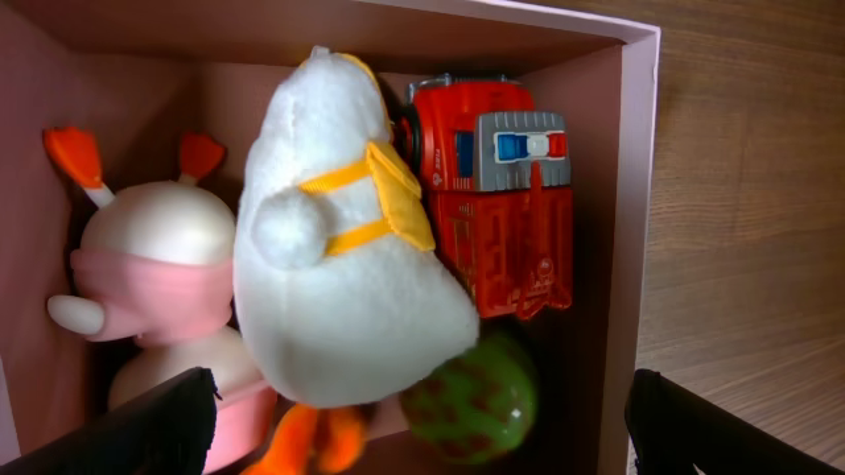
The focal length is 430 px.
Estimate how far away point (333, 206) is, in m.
0.133
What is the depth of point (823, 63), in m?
0.337
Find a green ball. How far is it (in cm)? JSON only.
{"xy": [470, 407], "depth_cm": 17.5}
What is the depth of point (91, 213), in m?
0.147
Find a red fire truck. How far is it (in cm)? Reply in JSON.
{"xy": [482, 145], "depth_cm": 15.1}
